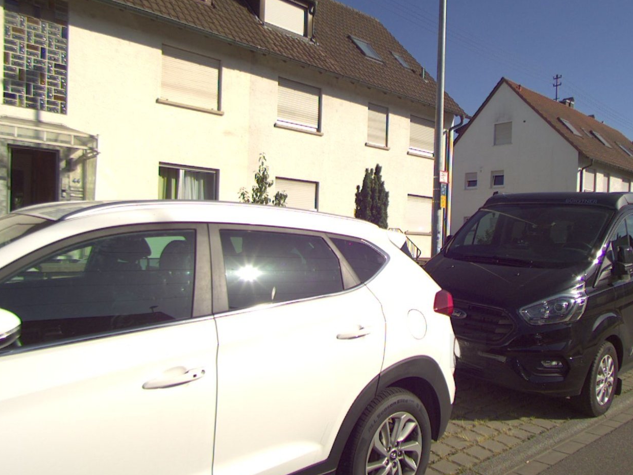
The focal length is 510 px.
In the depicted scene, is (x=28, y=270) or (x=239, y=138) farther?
(x=239, y=138)

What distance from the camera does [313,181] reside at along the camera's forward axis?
49.1ft

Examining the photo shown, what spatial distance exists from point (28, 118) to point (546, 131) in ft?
85.0

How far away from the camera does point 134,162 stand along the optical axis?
11.5 meters

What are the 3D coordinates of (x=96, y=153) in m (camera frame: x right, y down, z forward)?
(-4.72, -1.72, 10.99)

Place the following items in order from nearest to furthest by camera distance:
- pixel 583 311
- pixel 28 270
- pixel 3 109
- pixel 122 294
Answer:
1. pixel 28 270
2. pixel 122 294
3. pixel 583 311
4. pixel 3 109

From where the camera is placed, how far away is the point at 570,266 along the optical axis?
4.50 meters

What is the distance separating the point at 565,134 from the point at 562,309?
2629 cm

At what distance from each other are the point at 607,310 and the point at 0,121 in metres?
9.70

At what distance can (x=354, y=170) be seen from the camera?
1586 cm

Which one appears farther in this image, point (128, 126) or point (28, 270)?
point (128, 126)

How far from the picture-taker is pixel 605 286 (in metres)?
4.50

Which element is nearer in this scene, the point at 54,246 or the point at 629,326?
the point at 54,246

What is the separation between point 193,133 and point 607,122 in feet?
120

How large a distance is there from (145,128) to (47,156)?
259 cm

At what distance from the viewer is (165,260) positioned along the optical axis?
6.61ft

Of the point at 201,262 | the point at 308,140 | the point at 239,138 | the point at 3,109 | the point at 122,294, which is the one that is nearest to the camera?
the point at 201,262

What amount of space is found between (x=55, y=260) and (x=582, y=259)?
170 inches

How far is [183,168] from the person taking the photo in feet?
40.6

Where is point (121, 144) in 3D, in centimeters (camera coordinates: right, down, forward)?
(-431, -198, 1132)

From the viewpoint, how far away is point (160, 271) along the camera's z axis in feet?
6.87

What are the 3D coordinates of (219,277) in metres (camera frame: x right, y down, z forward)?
(-0.42, 0.17, 2.20)

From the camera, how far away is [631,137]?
40.0 metres
